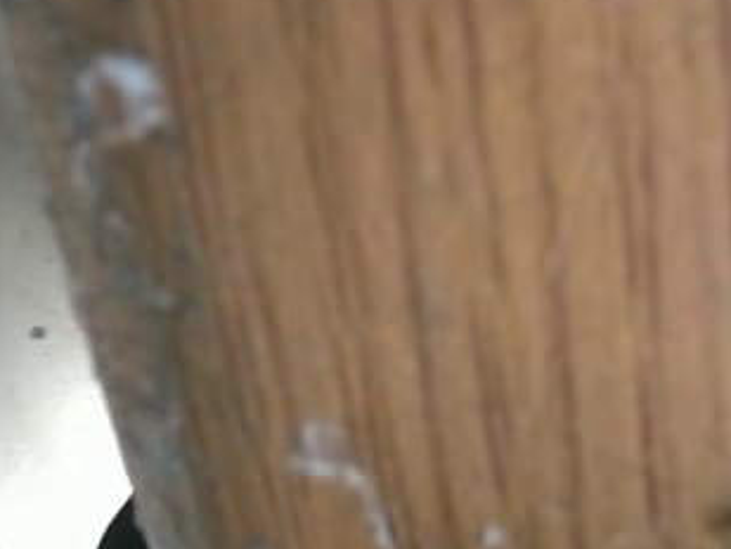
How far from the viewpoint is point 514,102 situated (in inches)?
1.91

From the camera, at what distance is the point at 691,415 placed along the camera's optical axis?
0.172 ft

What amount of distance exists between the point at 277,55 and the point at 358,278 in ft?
0.04

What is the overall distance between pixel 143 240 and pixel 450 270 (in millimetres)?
18

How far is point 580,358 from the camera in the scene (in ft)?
0.17

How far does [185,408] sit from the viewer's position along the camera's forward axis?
5.6cm

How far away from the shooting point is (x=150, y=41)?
50 millimetres

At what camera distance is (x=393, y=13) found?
0.05 metres

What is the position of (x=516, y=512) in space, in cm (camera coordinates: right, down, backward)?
(0.9, 1.4, -5.4)

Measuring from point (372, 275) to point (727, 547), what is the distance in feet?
0.09

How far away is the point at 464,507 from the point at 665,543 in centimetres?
1.2

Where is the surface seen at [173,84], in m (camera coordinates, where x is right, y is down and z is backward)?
(-0.010, -0.010, -0.051)

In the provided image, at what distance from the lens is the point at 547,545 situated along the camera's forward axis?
5.4 cm

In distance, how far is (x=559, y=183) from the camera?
5.0 cm

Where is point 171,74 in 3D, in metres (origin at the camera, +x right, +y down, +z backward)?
(-0.010, -0.011, -0.050)

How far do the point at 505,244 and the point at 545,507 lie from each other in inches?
0.62

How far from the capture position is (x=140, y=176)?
0.173 feet

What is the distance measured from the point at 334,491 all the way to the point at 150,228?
1.9cm
